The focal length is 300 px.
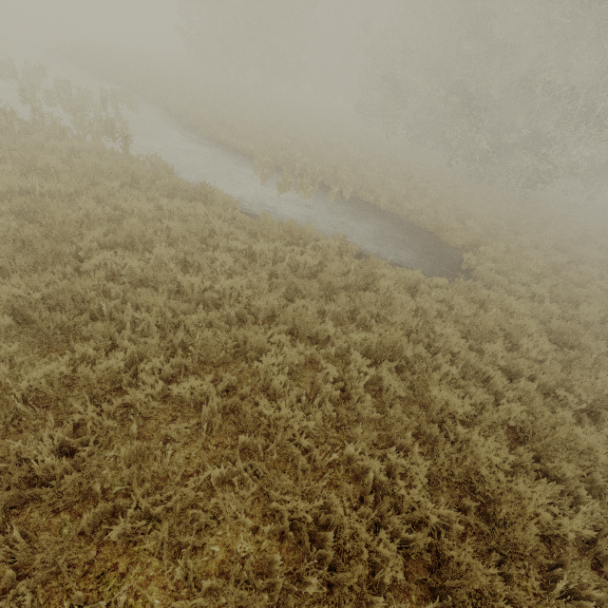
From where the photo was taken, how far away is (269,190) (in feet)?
38.2

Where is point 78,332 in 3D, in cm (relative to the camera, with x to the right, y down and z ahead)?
(-334, 41, 450)

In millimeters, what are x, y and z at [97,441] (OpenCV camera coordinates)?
(-2415, 1604, 3553)

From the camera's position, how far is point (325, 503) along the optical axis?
353cm

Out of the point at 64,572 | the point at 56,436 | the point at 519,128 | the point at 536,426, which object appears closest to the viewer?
the point at 64,572

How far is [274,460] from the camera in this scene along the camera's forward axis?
3.82 meters

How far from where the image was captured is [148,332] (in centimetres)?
486

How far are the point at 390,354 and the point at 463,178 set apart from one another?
2083 centimetres

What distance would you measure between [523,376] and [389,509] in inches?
165

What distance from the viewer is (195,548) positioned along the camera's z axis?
9.94ft

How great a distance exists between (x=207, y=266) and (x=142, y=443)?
12.2 ft

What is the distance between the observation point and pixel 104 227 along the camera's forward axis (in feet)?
20.1

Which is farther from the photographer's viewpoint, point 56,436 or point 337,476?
point 337,476

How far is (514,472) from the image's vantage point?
4.54m

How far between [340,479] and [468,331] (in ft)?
16.7

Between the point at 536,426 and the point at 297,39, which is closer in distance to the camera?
the point at 536,426

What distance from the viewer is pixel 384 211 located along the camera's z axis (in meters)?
12.9

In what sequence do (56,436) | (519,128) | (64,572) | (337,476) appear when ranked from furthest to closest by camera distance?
(519,128), (337,476), (56,436), (64,572)

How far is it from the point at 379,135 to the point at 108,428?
31.6m

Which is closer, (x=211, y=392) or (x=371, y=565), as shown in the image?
(x=371, y=565)

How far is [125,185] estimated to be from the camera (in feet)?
26.8

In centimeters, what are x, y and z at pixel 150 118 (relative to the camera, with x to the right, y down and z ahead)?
(-785, -950, 1555)

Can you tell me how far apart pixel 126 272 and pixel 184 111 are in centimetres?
1571
